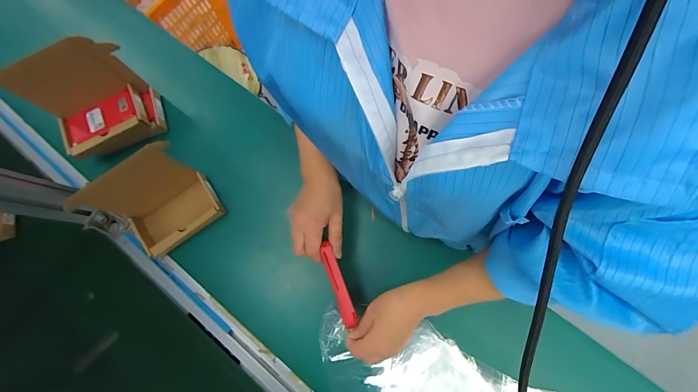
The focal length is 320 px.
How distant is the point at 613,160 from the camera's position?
137mm

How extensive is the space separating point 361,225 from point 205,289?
27.4cm

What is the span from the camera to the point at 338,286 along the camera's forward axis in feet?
1.37

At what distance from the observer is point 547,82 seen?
0.477 ft

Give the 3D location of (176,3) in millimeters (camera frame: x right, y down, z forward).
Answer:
(-702, -785, 1316)

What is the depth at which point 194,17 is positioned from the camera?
140.5 cm

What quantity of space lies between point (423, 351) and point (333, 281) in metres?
0.17

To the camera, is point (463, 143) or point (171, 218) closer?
point (463, 143)

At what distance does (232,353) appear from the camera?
0.49m

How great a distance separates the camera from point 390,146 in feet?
0.75

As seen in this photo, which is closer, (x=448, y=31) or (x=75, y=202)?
(x=448, y=31)

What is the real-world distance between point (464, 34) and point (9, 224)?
2.647 ft

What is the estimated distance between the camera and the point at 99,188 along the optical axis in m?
0.43

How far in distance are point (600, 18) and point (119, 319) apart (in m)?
0.72

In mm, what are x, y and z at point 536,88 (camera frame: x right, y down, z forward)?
(87, -50, 149)

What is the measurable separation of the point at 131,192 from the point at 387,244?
38.5cm

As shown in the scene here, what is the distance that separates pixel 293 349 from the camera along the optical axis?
488 millimetres

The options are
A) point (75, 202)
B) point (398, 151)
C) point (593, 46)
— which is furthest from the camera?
point (75, 202)

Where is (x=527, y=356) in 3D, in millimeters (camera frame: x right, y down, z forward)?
(105, 94, 190)

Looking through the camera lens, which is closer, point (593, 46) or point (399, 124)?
point (593, 46)

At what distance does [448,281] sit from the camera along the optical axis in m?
0.36

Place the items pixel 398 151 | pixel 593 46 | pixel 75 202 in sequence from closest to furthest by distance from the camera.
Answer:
pixel 593 46
pixel 398 151
pixel 75 202

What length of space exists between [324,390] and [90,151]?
1.794ft
